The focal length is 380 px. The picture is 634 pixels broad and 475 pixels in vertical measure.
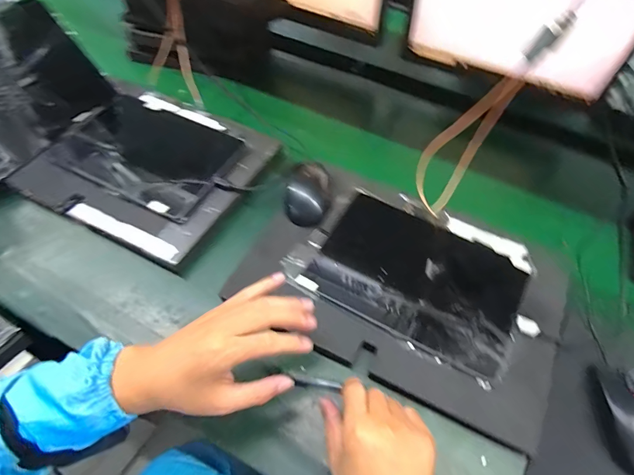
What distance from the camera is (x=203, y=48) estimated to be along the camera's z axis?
0.738 m

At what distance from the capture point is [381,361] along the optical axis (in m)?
0.425

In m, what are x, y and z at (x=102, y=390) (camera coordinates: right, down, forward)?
(-0.179, 0.129, 0.330)

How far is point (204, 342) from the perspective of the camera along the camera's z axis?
1.088 feet

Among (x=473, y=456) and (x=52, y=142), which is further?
(x=52, y=142)

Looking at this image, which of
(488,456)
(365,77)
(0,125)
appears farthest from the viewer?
(365,77)

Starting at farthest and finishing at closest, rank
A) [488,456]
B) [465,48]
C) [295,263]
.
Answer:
[465,48] > [295,263] > [488,456]

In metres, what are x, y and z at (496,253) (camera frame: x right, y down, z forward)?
(0.238, 0.021, 0.479)

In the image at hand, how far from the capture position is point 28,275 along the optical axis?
19.96 inches

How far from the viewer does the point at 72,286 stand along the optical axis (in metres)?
0.500

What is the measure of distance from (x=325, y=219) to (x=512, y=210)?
0.977ft

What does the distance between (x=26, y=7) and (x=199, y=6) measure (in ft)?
0.792

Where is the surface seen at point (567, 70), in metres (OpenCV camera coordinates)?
(0.413, -0.275, 0.594)

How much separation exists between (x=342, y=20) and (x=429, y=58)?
0.615ft

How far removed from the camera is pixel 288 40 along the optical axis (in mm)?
784

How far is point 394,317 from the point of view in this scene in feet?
1.459

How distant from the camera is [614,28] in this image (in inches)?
20.71

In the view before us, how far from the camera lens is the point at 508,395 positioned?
15.52 inches

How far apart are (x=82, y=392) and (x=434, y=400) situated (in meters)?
0.334

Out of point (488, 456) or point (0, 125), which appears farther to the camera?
point (0, 125)

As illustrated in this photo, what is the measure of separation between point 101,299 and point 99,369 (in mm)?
173

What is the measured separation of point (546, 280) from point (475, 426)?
0.206 meters

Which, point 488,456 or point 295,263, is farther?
point 295,263
